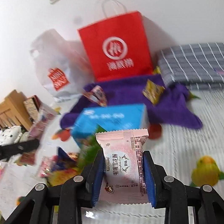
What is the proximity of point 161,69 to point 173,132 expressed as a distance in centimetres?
25.0

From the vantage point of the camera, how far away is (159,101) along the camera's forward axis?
347mm

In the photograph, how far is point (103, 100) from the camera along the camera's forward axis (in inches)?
16.67

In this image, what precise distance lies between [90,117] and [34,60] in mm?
409

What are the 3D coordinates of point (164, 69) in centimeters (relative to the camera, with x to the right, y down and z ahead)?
(17.1, -14.4, 39.1)

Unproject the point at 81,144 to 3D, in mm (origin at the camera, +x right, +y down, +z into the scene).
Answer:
(-70, 72, 283)

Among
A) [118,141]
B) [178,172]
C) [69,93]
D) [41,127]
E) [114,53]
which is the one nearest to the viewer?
[118,141]

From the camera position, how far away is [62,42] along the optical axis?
450 millimetres

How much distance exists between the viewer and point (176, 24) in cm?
39.4

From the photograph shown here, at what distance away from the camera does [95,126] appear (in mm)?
257

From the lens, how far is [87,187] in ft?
0.233

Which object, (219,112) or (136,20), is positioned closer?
(219,112)

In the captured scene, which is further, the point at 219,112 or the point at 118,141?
the point at 219,112

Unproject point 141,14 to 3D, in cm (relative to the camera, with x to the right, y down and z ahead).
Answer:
(10.5, -39.9, 40.6)

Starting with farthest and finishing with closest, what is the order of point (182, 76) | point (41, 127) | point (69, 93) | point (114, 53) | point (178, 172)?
point (69, 93), point (114, 53), point (182, 76), point (41, 127), point (178, 172)

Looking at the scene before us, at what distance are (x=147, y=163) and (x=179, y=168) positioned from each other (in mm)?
137

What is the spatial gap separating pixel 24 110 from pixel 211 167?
113.4 cm

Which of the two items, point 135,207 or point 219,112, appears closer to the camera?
point 135,207

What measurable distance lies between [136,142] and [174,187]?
0.057 meters

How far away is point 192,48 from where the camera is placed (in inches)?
16.27

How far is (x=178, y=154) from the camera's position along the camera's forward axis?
0.208 metres

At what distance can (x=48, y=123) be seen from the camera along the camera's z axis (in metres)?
0.230

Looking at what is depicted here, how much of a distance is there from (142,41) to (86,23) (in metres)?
0.281
